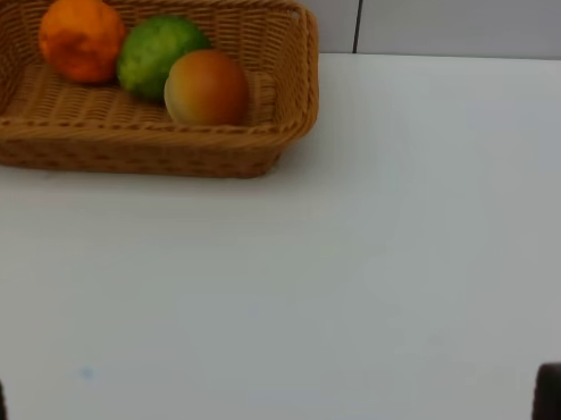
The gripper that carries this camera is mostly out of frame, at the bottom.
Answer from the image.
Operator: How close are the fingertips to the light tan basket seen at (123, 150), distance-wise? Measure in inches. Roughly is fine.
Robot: About 17 in
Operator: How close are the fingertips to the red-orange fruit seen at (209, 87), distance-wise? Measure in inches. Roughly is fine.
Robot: About 17 in
